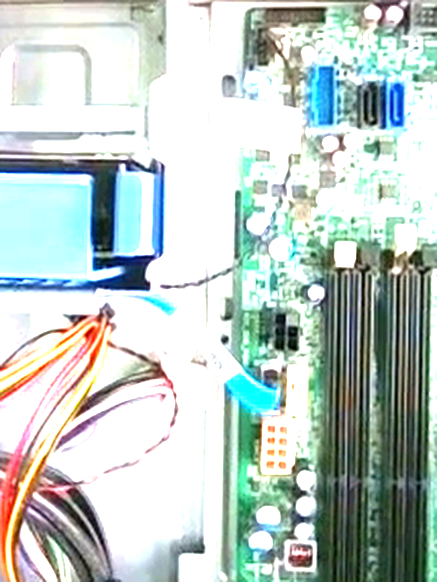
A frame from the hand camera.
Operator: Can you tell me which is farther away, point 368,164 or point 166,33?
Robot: Point 368,164
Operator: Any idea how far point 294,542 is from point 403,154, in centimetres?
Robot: About 14.6 centimetres
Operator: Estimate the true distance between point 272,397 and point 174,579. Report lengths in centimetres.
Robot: About 10.4 centimetres
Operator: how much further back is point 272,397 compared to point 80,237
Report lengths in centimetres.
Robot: About 10.3 centimetres
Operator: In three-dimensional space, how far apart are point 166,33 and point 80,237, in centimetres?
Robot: About 4.4 centimetres
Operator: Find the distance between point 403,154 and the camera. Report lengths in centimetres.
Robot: About 29.7 centimetres
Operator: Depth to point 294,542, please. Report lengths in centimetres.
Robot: About 30.3 centimetres
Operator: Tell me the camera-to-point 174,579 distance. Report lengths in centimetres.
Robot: About 32.4 centimetres
